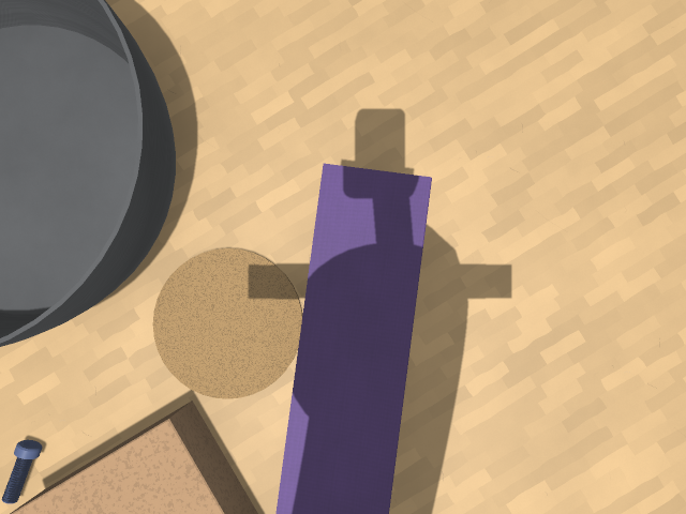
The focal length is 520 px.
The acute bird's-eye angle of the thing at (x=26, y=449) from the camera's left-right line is 71°.
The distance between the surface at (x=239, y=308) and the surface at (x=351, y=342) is 15 centimetres.
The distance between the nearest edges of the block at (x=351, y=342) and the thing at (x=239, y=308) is 1 centimetre.
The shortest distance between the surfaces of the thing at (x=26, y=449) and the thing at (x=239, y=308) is 10 centimetres.
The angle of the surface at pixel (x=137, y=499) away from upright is 90°.
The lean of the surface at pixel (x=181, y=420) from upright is 0°.
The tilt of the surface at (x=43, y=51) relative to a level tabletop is 0°.
